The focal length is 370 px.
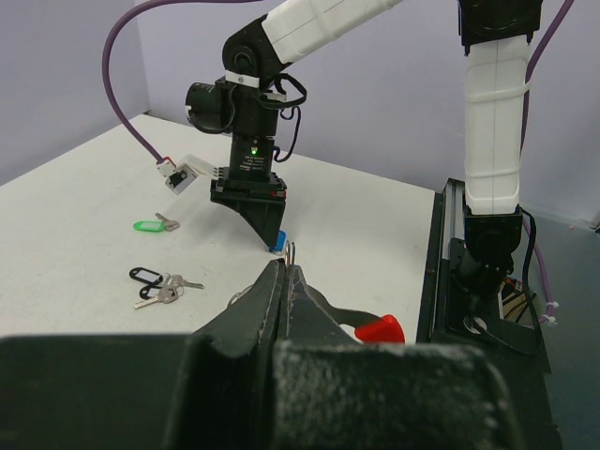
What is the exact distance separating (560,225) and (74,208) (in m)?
0.867

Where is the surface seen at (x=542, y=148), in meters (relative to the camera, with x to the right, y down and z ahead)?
(0.452, -0.149, 0.675)

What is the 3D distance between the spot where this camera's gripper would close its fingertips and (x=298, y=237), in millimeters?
443

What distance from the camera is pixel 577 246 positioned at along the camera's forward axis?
649 millimetres

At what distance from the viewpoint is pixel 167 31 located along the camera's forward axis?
2.625 ft

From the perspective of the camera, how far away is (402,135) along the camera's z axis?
2.478 ft

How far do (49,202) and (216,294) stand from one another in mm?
342

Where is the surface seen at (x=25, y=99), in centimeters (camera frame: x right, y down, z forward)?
(-46.9, -22.3, 62.8)

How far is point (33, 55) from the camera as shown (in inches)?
24.33

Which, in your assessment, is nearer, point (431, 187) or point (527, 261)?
point (527, 261)

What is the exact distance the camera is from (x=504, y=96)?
0.362 m

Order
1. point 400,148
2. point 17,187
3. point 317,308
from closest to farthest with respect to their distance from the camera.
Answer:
point 317,308 → point 17,187 → point 400,148

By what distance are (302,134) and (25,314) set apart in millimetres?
608

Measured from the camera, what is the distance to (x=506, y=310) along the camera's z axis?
516 millimetres

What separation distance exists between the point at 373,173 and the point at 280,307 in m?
0.764

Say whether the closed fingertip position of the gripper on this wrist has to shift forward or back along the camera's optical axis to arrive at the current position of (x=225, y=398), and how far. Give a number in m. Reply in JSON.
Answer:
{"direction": "back", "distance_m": 0.102}

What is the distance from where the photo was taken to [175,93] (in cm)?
88.5

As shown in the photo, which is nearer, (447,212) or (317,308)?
(317,308)

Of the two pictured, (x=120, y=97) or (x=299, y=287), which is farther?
(x=120, y=97)

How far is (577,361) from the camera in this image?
0.461m

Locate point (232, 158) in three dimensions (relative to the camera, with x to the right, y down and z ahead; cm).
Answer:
(-8.6, -9.1, 47.9)

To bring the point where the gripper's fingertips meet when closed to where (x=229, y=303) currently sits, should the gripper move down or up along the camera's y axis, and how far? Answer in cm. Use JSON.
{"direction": "down", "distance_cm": 7.7}

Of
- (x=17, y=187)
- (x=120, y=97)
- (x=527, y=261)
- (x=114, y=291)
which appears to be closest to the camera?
(x=114, y=291)

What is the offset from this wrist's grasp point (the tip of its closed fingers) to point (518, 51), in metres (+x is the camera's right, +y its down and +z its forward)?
(0.209, -0.181, 0.186)

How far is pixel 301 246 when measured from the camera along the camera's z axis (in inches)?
22.70

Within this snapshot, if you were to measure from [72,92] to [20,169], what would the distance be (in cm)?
17.8

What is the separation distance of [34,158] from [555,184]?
0.986m
